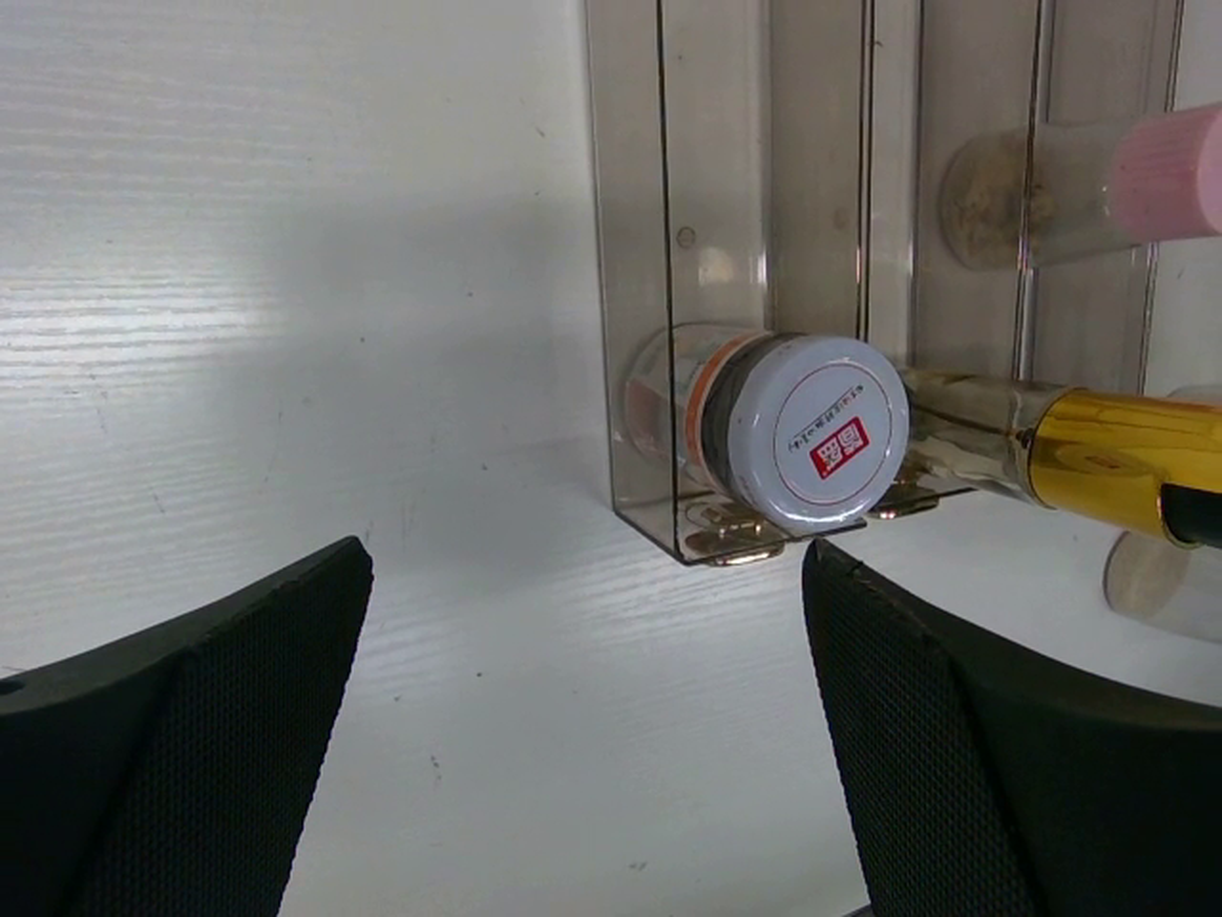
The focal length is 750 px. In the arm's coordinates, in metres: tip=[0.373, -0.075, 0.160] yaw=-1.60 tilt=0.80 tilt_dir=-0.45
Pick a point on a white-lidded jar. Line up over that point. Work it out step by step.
White-lidded jar: pixel (791, 421)
Going straight down, the gripper lands at: (446, 450)
Gap right in the image ≈ 0.086 m
Gap up in the image ≈ 0.018 m
Image right, in the arm's axes = (cos(yaw), sin(yaw)) = (cos(-1.60), sin(-1.60)) = (-0.029, -1.000)
Image up, in the arm's axes = (-sin(yaw), cos(yaw)) = (1.000, -0.029)
Move = gap right · image right + gap up · image up = 0.086 · (-0.029, -1.000) + 0.018 · (1.000, -0.029) = (0.016, -0.087) m
Goal = tip + move = (0.373, -0.075) + (0.016, -0.087) = (0.389, -0.162) m
Length of the move = √(0.016² + (-0.087)²) = 0.088 m
Lined up to begin with (within 0.02 m)? 0.088 ≥ 0.02, so no
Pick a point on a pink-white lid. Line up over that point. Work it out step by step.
Pink-white lid: pixel (1165, 190)
Going straight down, the gripper lands at: (446, 450)
Gap right in the image ≈ 0.242 m
Gap up in the image ≈ 0.096 m
Image right, in the arm's axes = (cos(yaw), sin(yaw)) = (cos(-1.60), sin(-1.60)) = (-0.029, -1.000)
Image up, in the arm's axes = (-sin(yaw), cos(yaw)) = (1.000, -0.029)
Move = gap right · image right + gap up · image up = 0.242 · (-0.029, -1.000) + 0.096 · (1.000, -0.029) = (0.089, -0.245) m
Goal = tip + move = (0.373, -0.075) + (0.089, -0.245) = (0.462, -0.320) m
Length of the move = √(0.089² + (-0.245)²) = 0.261 m
Lined up to begin with (within 0.02 m)? 0.261 ≥ 0.02, so no
